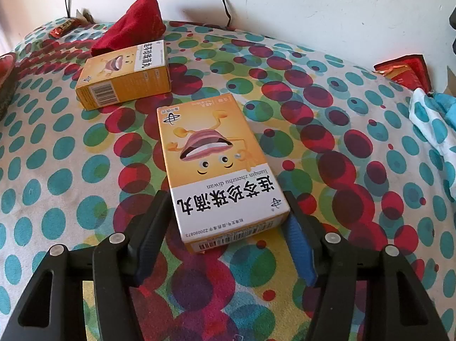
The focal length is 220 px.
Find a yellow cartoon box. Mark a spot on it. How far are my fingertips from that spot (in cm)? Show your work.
Where the fingertips would meet: at (225, 200), depth: about 12.9 cm
Yellow cartoon box: at (227, 194), depth: about 9.6 cm
Forward = object depth - fingertip depth = 9.6 - 12.9 = -3.3 cm
Right of the fingertips: about 0.0 cm
Down from the fingertips: about -1.2 cm
Distance = sqrt(forward^2 + right^2 + down^2) = sqrt((-3.3)^2 + 0.0^2 + (-1.2)^2) = 3.5 cm
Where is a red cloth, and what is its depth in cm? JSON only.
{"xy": [140, 26], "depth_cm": 20.6}
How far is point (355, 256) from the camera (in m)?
0.060
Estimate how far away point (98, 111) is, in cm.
17.4
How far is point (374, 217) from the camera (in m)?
0.112
